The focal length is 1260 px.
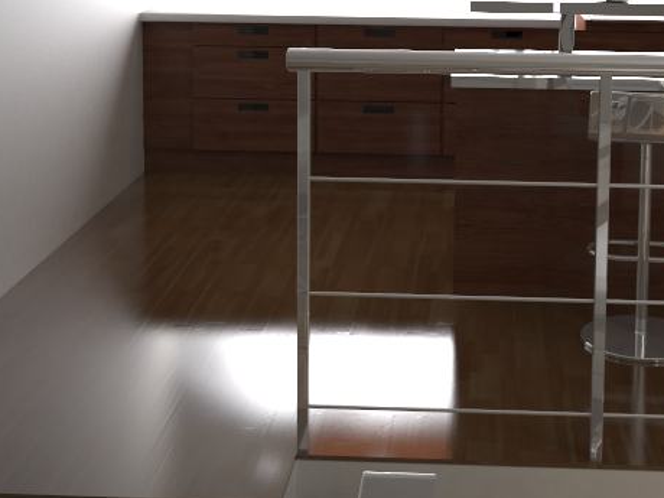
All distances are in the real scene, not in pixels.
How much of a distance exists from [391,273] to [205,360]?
1023 millimetres

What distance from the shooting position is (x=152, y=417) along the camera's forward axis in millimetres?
3658

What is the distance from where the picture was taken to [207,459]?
3411mm

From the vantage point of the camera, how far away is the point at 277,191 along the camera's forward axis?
6023mm

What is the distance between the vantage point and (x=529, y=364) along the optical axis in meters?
3.97

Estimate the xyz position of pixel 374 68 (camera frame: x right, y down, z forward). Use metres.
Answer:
(0.10, -0.44, 3.12)

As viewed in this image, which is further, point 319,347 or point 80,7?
point 80,7

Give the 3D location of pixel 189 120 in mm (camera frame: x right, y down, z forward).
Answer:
(-701, -633, 6301)

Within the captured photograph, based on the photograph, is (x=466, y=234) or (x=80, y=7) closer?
(x=466, y=234)

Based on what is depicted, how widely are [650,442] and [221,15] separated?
133 inches

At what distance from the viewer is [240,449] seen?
346cm

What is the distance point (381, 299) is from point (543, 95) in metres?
0.91

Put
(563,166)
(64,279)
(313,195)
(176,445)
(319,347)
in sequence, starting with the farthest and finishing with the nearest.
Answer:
(313,195) → (64,279) → (563,166) → (319,347) → (176,445)

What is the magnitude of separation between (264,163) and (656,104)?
2.92 m

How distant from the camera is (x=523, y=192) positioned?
14.7 ft

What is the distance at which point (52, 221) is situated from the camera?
5111 mm

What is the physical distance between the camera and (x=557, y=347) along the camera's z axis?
411cm

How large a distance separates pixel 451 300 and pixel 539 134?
659 mm

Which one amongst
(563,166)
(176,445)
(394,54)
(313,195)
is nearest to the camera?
(394,54)

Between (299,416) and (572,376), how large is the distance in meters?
0.93

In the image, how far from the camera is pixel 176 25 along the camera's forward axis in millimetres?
6171

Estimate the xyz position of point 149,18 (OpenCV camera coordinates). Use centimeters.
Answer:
(-89, -111, 613)

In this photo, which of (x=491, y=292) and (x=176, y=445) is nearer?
(x=176, y=445)
